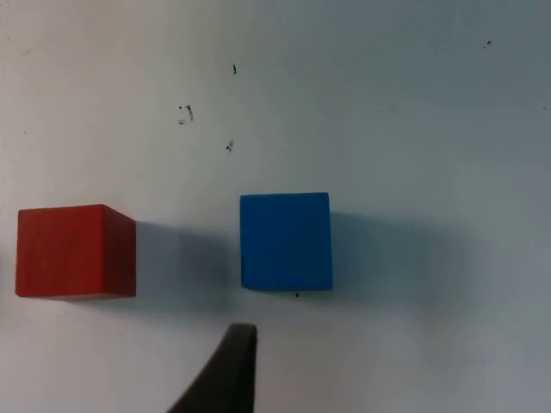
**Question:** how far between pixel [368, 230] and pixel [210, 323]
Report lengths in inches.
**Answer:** 4.5 in

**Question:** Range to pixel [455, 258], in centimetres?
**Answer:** 32.1 cm

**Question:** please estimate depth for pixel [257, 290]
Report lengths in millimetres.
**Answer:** 305 mm

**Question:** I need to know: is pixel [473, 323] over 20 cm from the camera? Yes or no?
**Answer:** yes

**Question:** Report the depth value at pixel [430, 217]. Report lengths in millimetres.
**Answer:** 327 mm

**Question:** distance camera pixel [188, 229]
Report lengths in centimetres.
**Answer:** 34.1 cm

